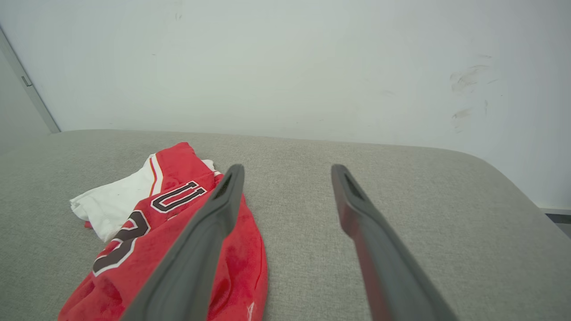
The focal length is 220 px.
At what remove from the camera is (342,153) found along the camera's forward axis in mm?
428

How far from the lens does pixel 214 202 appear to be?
0.271ft

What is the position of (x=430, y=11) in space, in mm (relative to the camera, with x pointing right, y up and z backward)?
(326, 328, -468)

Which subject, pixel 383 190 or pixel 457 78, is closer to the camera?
pixel 383 190

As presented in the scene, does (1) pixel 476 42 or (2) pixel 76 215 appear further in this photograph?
(1) pixel 476 42

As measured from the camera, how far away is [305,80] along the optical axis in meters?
0.584

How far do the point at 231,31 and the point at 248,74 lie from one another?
0.361 ft

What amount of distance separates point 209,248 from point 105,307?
168 millimetres

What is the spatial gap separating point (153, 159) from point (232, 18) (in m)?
0.400

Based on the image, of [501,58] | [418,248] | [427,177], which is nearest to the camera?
[418,248]

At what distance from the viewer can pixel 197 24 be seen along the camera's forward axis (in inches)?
21.70

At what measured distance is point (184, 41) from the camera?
0.577 meters

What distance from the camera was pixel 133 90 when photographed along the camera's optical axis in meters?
0.678

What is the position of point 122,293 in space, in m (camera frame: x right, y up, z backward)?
(-0.117, -0.098, -0.150)

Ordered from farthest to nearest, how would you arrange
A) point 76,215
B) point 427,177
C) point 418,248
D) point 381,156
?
point 381,156
point 427,177
point 76,215
point 418,248

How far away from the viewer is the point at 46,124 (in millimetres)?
794

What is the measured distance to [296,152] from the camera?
42.4 cm

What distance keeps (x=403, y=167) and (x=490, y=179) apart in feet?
0.498

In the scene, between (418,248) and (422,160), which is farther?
(422,160)

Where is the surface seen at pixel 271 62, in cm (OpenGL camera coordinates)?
(-3.4, 25.3, -57.2)

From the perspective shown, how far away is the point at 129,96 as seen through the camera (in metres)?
0.691

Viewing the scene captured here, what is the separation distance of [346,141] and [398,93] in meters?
0.187

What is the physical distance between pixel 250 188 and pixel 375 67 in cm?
44.7
